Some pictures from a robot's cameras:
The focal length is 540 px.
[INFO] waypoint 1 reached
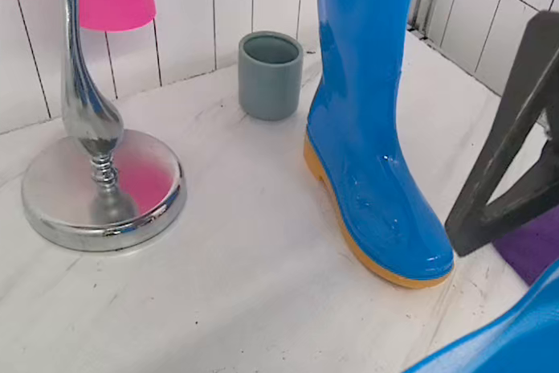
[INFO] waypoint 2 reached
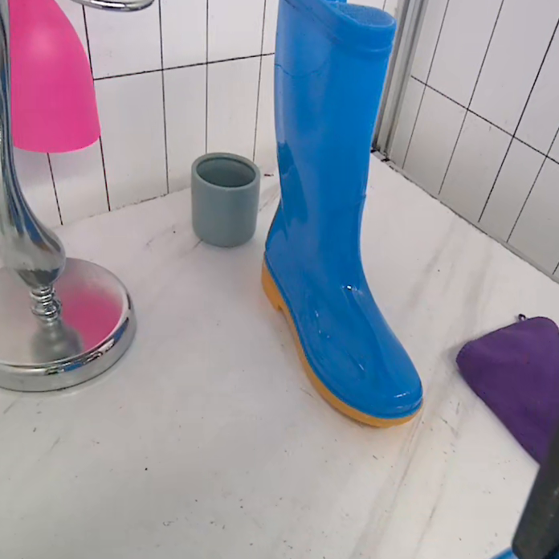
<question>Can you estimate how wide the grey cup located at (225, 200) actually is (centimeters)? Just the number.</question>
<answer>7</answer>
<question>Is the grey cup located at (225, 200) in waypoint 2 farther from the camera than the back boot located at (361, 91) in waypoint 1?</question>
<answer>yes</answer>
